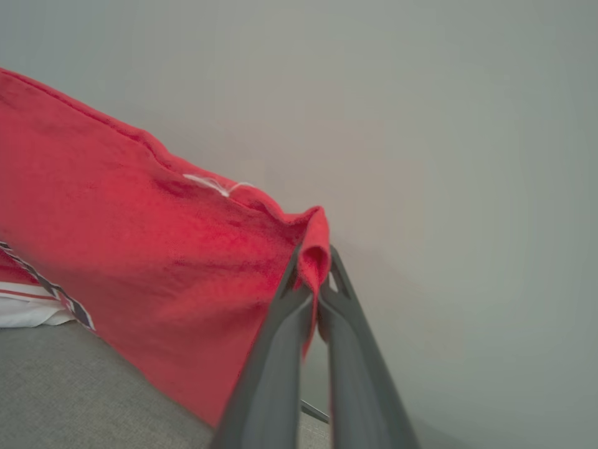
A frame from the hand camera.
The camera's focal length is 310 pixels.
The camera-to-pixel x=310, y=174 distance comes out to 31.4 cm.
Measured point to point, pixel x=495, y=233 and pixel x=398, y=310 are 14.3 cm apart.
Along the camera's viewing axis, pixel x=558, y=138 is 20.6 cm out.
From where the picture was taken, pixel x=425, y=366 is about 37.9 cm away.
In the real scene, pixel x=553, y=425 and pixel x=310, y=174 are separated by 40.4 cm, point to point.
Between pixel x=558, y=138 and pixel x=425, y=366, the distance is 29.6 cm.
